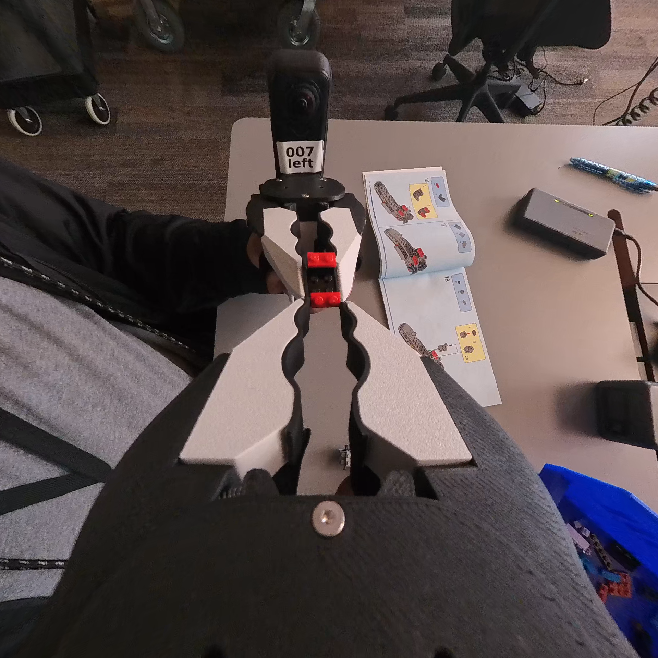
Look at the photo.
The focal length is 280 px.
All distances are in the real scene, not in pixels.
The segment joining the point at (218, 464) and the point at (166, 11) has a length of 215 centimeters.
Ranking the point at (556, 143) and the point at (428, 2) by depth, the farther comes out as the point at (428, 2).
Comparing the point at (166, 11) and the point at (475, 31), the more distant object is the point at (166, 11).
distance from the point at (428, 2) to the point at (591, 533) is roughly 248 centimeters
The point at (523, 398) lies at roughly 37 centimeters from the camera.
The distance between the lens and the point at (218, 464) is 6 centimeters.
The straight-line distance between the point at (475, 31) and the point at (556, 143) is 84 centimeters.
